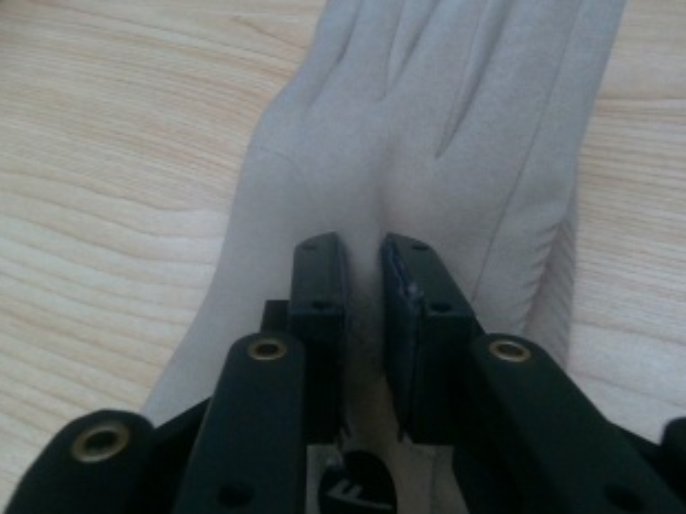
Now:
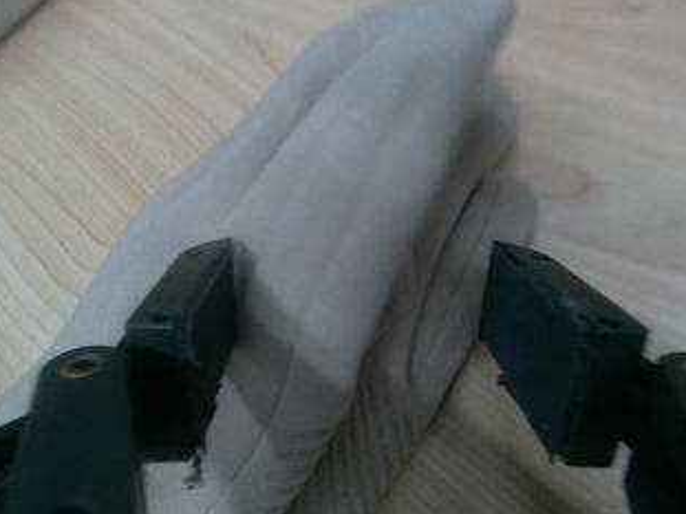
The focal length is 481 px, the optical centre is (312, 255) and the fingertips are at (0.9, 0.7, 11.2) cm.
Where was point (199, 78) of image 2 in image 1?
[204, 59]
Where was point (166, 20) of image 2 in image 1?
[137, 22]
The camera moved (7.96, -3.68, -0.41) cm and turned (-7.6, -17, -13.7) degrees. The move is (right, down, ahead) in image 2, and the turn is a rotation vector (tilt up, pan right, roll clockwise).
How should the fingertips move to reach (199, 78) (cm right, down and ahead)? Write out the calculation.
In image 1: (204, 59)
Lens distortion: small
Corrected for the turn = (204, 59) rotated by (7.6, 17, 13.7) degrees = (405, -22)
Shift in x = 405 - 199 = 206 px
Pixels from centre = 405 - 312 = 93 px
Depth = (focal length · move right - pixels from centre · move ahead) / shift = (481 · 7.96 - 93 · (-0.41)) / 206 = (3828.76 - (-38.13)) / 206 = 3866.89 / 206 = 18.8 cm
Right of the camera = (x - centre x) · depth / focal length = (199 - 312) · 18.8 / 481 = -4.4 cm
Down from the camera = (y - centre y) · depth / focal length = (78 - 255) · 18.8 / 481 = -6.9 cm
From the fingertips = (right, down, depth) - fingertips = (-4.4, -6.9, 18.8) - (0.9, 0.7, 11.2) = (-5.3, -7.6, 7.6) cm
Between the fingers? no
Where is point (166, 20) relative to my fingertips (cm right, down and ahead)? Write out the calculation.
In image 1: (137, 22)
Lens distortion: small
Corrected for the turn = (137, 22) rotated by (7.6, 17, 13.7) degrees = (347, -69)
Shift in x = 347 - 166 = 181 px
Pixels from centre = 347 - 312 = 35 px
Depth = (focal length · move right - pixels from centre · move ahead) / shift = (481 · 7.96 - 35 · (-0.41)) / 181 = (3828.76 - (-14.35)) / 181 = 3843.11 / 181 = 21.2 cm
Right of the camera = (x - centre x) · depth / focal length = (166 - 312) · 21.2 / 481 = -6.4 cm
Down from the camera = (y - centre y) · depth / focal length = (20 - 255) · 21.2 / 481 = -10.4 cm
From the fingertips = (right, down, depth) - fingertips = (-6.4, -10.4, 21.2) - (0.9, 0.7, 11.2) = (-7.3, -11.1, 10.0) cm
Between the fingers? no
